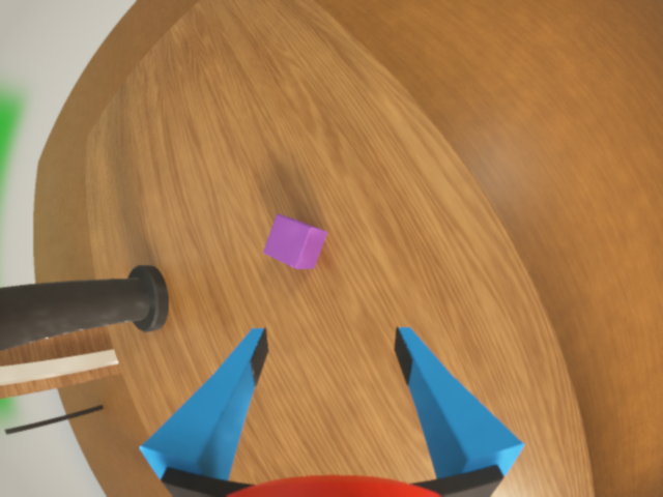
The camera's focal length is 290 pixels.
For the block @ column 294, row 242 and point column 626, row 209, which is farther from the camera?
point column 626, row 209
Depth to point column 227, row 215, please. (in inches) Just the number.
11.3
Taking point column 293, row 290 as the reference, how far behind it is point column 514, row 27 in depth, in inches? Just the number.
17.9
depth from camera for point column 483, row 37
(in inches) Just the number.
29.8
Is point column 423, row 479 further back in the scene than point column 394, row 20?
no
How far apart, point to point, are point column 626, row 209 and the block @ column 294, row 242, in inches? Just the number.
41.6
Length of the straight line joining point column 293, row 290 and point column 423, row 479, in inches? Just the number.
8.8
